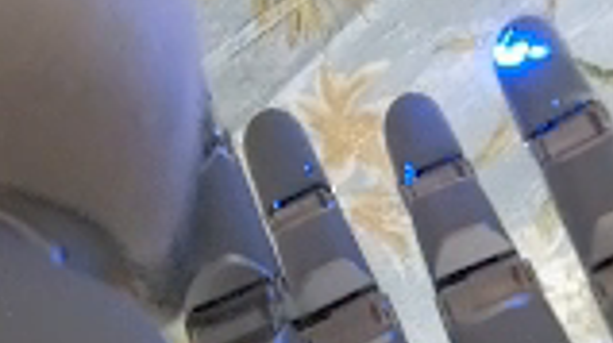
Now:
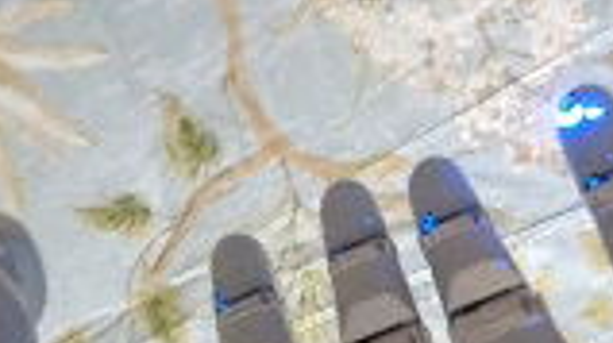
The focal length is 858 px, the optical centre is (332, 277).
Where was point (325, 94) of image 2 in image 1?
out of view
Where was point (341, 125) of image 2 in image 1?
out of view
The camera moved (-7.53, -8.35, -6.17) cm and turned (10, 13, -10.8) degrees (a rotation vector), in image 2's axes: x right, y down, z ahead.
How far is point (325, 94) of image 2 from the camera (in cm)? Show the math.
Match in image 1: out of view, so can't triangulate
Depth by eye: about 45.1 cm
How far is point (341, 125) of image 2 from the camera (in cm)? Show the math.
Match in image 1: out of view, so can't triangulate
Depth by eye: about 45.4 cm
